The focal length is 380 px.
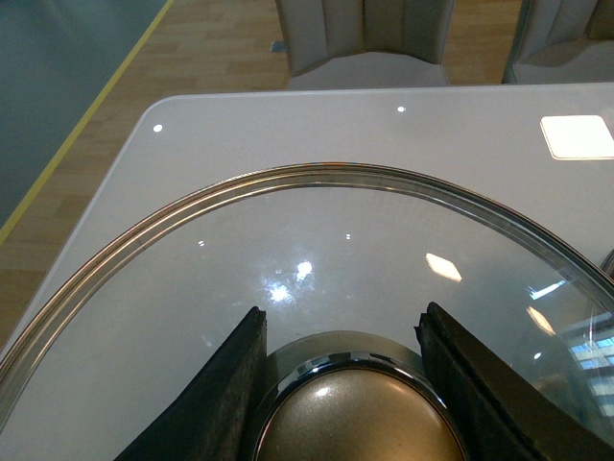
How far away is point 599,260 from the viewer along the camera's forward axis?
357 mm

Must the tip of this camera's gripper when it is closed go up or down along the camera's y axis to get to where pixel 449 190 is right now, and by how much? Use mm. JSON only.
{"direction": "up", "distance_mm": 42}

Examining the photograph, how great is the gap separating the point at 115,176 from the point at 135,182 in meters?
0.038

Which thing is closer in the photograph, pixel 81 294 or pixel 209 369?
pixel 209 369

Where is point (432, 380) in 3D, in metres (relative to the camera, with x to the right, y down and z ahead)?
(0.029, 0.033, 0.088)

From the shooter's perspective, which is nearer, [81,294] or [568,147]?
[81,294]

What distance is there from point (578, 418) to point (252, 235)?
0.141 metres

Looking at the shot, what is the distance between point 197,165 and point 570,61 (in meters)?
1.076

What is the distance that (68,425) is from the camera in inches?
5.56

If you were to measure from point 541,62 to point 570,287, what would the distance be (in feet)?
3.798

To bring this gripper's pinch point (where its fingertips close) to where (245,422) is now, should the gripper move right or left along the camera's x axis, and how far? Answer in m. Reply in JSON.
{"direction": "left", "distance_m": 0.021}

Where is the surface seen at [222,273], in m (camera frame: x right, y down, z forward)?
(-0.039, 0.017, 0.178)

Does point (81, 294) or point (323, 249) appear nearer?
point (81, 294)

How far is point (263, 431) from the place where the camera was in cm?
7.3

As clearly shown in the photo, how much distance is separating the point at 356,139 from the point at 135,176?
300 millimetres

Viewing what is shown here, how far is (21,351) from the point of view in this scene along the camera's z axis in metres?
0.135

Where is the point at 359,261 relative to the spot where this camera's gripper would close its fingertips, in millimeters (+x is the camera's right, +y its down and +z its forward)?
(16, -10, 77)

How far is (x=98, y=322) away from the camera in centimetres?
15.6

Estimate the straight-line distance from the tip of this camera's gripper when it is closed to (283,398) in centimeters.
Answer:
3.0

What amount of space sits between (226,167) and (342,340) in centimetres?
44.4

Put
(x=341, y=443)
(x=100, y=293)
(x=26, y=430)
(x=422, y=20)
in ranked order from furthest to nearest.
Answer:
(x=422, y=20) → (x=100, y=293) → (x=26, y=430) → (x=341, y=443)

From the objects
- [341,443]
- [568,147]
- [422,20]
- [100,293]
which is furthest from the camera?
[422,20]

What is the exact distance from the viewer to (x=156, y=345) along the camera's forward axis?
173mm

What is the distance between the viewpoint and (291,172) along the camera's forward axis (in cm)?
17.8

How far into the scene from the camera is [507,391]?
0.223 feet

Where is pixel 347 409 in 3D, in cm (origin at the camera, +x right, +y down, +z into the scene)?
(0.8, 3.4, 7.6)

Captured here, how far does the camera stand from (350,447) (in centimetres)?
7.3
